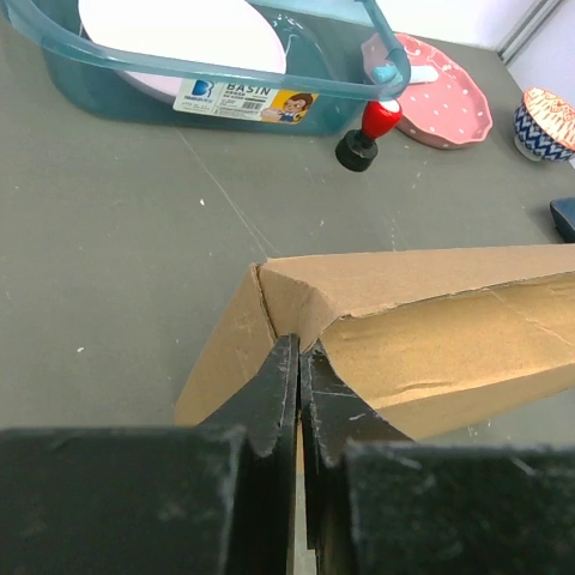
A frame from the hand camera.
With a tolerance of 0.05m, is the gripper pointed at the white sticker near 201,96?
No

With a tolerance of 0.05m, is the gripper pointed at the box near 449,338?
No

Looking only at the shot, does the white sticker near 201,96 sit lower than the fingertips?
No.

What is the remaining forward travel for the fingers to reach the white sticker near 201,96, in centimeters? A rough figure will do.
That'd be 29cm.

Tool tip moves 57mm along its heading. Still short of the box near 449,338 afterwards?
No

